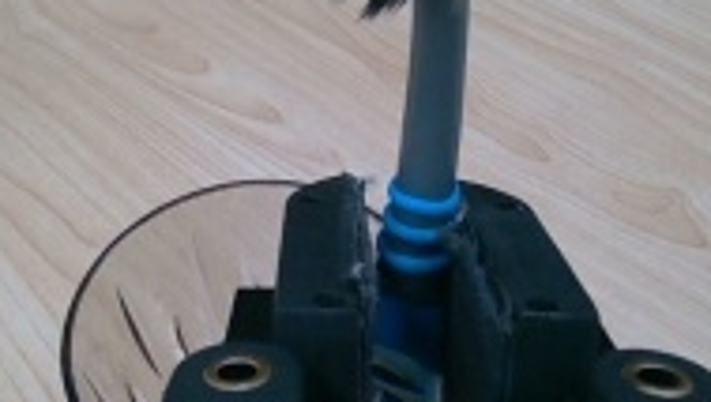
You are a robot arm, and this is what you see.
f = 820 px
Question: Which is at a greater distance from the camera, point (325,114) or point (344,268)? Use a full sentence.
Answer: Of point (325,114) and point (344,268), the more distant from the viewpoint is point (325,114).

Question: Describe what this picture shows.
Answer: A black robot gripper is seen close up over a pale wood-look surface, with a slim grey and blue object between its jaws and a see-through brownish round container behind it.

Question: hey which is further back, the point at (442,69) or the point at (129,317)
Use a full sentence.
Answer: Of the point at (442,69) and the point at (129,317), the one sitting further away is the point at (129,317).

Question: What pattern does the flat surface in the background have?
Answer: It has a light wood-grain pattern with wavy streaks.

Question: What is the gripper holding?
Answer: A grey stick-like object with blue rings

